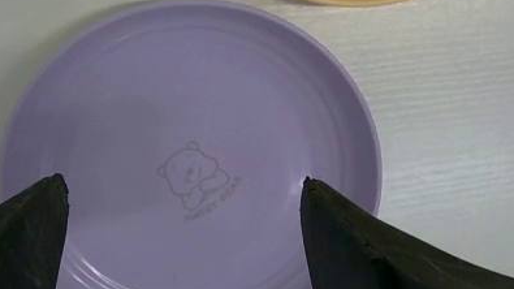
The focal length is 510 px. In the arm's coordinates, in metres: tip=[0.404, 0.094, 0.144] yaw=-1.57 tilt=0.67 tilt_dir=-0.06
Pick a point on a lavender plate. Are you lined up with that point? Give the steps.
Lavender plate: at (185, 119)
Spot straight below the gripper: (184, 114)
Error right in the picture: about 0.001 m
Error up in the picture: about -0.003 m
Picture right, in the arm's axes = (cos(yaw), sin(yaw)) = (cos(-1.57), sin(-1.57)) = (0.001, -1.000)
Picture up, in the arm's axes = (-sin(yaw), cos(yaw)) = (1.000, 0.001)
Move = error right * picture right + error up * picture up = 0.001 * (0.001, -1.000) + (-0.003) * (1.000, 0.001) = (-0.003, -0.001) m
Target = tip + move = (0.404, 0.094) + (-0.003, -0.001) = (0.401, 0.093) m
Distance to move = sqrt((-0.003)^2 + (-0.001)^2) = 0.003 m
Lined up (within 0.02 m)? 0.003 < 0.02, so yes
